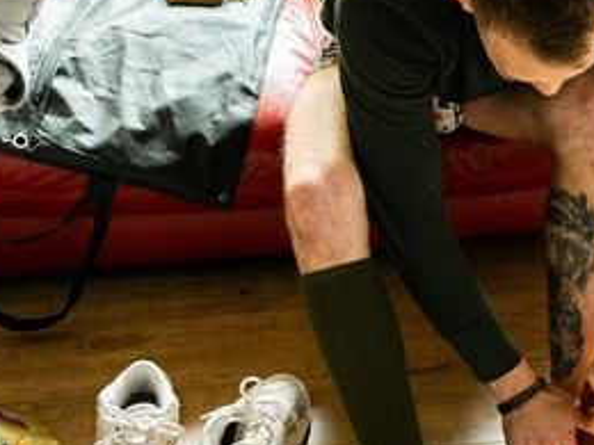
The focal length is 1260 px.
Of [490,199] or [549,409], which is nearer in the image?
[549,409]

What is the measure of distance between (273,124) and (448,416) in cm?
51

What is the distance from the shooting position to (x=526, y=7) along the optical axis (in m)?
1.26

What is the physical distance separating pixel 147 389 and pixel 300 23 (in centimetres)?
67

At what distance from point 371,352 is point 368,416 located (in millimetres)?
79

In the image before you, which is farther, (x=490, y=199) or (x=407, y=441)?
(x=490, y=199)

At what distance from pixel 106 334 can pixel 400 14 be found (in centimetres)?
87

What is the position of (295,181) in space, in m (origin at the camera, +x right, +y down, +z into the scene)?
(0.00, -0.05, 1.53)

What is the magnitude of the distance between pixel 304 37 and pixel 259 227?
325 millimetres

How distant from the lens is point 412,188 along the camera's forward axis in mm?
1493

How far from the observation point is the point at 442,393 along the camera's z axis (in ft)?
6.25

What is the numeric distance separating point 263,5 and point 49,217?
51 cm

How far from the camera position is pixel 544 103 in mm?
1674

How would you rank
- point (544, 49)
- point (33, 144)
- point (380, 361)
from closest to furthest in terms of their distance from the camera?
point (544, 49) → point (380, 361) → point (33, 144)

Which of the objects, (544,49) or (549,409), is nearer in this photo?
(544,49)

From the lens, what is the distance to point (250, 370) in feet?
6.48

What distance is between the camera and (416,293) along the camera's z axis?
1566mm

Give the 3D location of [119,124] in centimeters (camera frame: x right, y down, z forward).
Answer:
(-26, -15, 192)

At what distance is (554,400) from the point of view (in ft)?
5.28

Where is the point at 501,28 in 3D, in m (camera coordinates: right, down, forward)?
(0.21, -0.20, 1.29)

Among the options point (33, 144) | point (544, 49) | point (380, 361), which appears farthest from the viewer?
point (33, 144)

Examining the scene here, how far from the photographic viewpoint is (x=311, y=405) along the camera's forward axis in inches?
75.1

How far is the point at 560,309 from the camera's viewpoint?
66.7 inches
